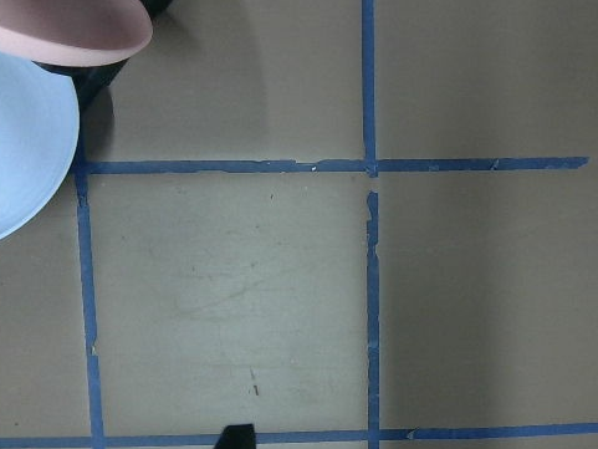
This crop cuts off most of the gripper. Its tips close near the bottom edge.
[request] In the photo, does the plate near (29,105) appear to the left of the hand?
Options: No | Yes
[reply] Yes
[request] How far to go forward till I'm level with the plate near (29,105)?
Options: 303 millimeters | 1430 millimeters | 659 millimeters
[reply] 303 millimeters
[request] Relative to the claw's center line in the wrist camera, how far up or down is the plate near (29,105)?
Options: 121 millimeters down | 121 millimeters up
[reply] 121 millimeters up
